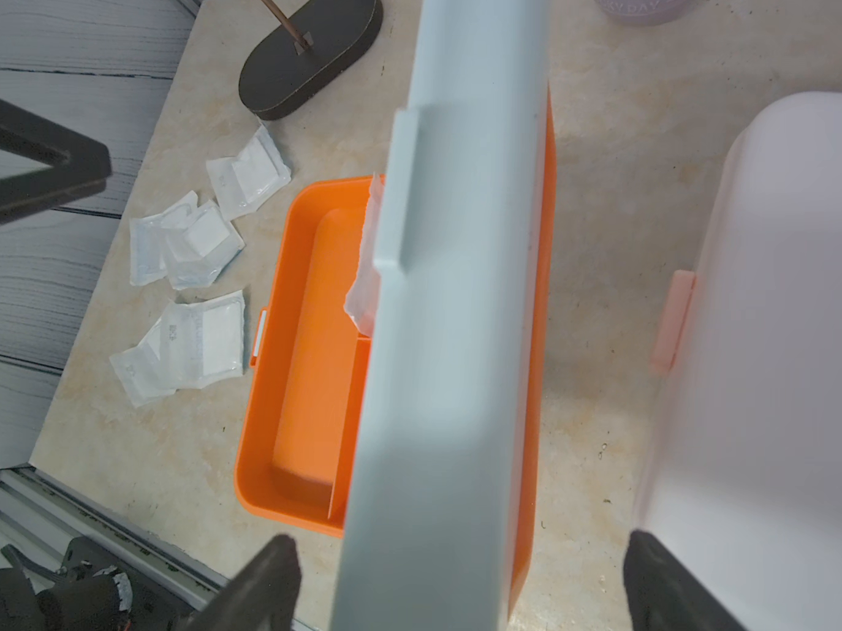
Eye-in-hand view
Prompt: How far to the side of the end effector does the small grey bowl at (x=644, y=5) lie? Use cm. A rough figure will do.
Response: Right: 15 cm

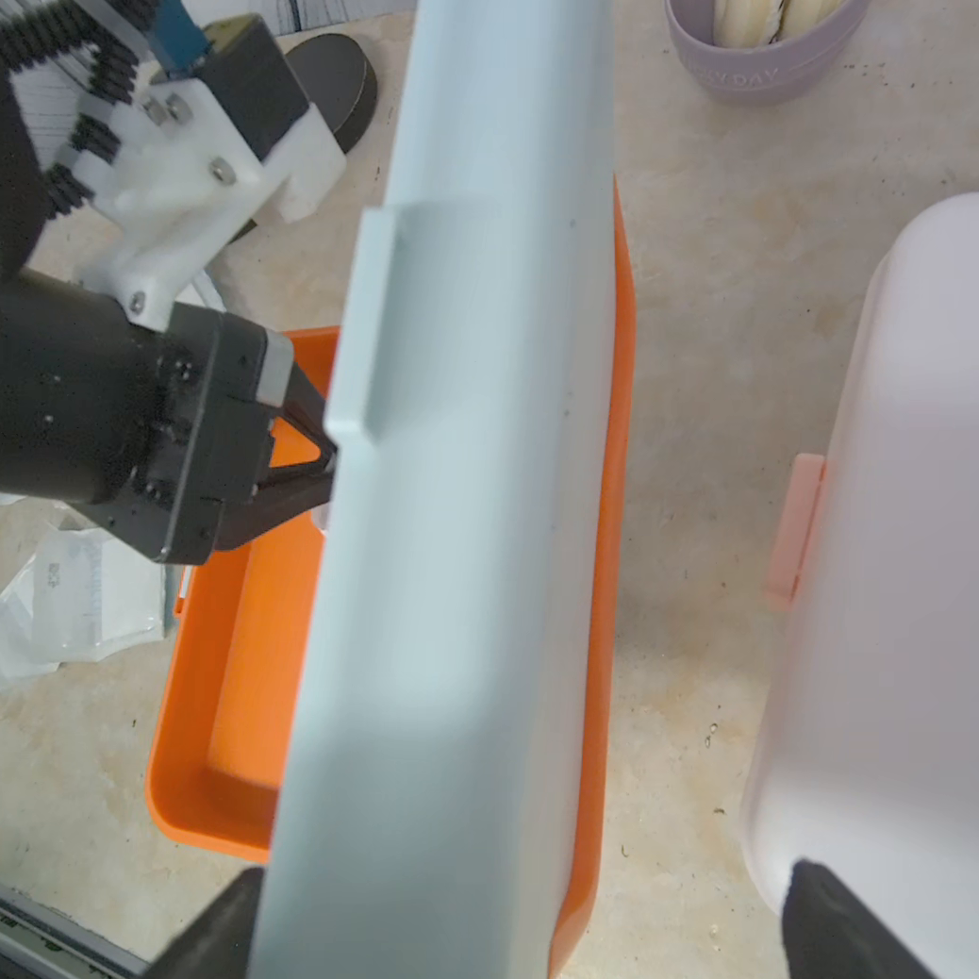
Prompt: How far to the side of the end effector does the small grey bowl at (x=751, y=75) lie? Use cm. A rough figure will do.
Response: Right: 12 cm

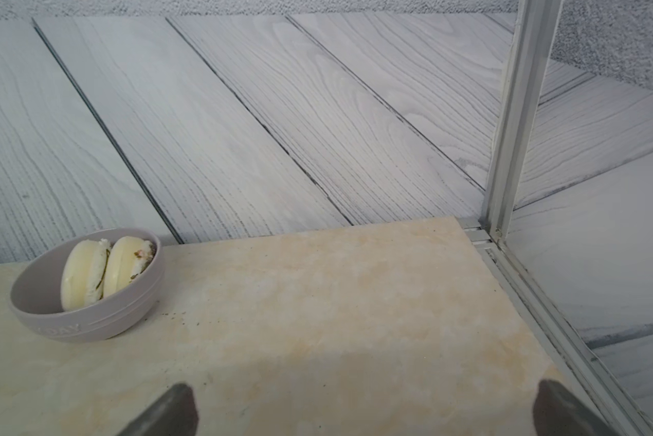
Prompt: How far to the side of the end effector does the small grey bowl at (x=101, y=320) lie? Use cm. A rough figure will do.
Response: Left: 22 cm

